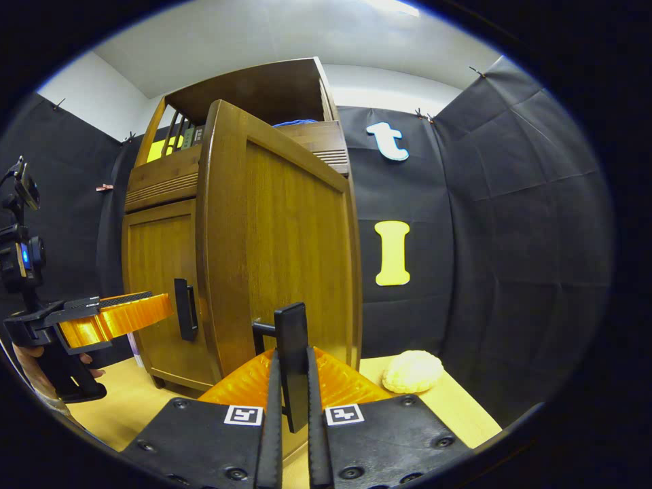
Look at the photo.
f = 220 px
Hey, which is nearer the camera, the spot at pixel (x=397, y=119) or the spot at pixel (x=316, y=111)? Use a full sentence.
Comparing the spot at pixel (x=397, y=119) with the spot at pixel (x=316, y=111), the nearer to the camera is the spot at pixel (x=316, y=111).

Which is farther away in this picture, the spot at pixel (x=186, y=160) or the spot at pixel (x=413, y=159)? Use a full sentence.
For the spot at pixel (x=186, y=160) versus the spot at pixel (x=413, y=159), the deeper object is the spot at pixel (x=413, y=159).

In this image, is the spot at pixel (x=427, y=368) over 200 mm away from the camera?
Yes.

